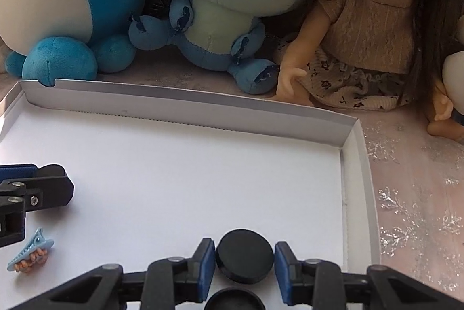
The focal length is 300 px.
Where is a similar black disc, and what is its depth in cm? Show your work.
Location: (244, 254)
Edges: (233, 280), (256, 232)
Apparent size = √((256 - 233)² + (280 - 232)²) = 53 px
Physical size ≈ 2.9 cm
Depth = focal length × physical size / apparent size = 300 × 2.9 / 53 = 16.4 cm
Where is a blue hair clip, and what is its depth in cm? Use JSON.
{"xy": [30, 254], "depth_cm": 14.9}
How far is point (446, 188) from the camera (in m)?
0.216
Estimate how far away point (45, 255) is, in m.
0.160
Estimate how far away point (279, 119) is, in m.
0.222
